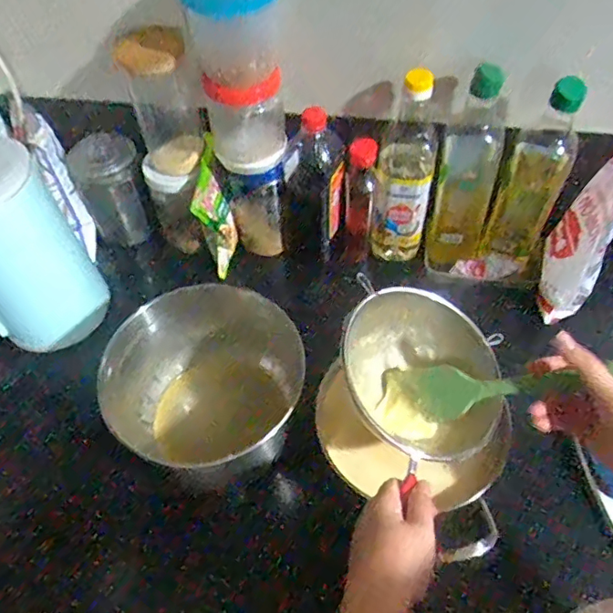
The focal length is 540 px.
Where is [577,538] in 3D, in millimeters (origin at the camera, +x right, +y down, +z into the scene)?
(252, 215, 501)

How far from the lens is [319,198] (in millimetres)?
760

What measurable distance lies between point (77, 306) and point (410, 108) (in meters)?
0.520

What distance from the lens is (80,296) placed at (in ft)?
2.489

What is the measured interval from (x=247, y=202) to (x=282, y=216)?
54 mm

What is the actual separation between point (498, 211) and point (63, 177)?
59.4 centimetres

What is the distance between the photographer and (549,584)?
0.505m

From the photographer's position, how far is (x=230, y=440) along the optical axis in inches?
28.69

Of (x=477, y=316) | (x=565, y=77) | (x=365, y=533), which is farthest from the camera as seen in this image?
(x=477, y=316)

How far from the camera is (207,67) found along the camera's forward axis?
0.618 metres

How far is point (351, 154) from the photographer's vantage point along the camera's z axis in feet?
2.304

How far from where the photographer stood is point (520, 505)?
1.699 feet

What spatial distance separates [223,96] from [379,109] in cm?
20.5

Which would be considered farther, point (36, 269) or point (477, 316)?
point (477, 316)

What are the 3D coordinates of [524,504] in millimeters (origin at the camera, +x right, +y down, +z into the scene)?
(209, 189, 516)

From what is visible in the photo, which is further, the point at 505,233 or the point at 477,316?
the point at 477,316

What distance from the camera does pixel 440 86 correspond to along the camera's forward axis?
0.673 metres

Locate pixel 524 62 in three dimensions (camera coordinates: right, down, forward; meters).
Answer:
(0.218, -0.244, 0.541)

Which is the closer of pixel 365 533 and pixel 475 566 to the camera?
pixel 365 533

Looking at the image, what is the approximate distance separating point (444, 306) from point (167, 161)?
0.422 meters

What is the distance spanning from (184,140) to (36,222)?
213 millimetres

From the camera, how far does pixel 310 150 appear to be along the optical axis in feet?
2.301

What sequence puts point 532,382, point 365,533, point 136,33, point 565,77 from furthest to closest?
1. point 136,33
2. point 565,77
3. point 532,382
4. point 365,533
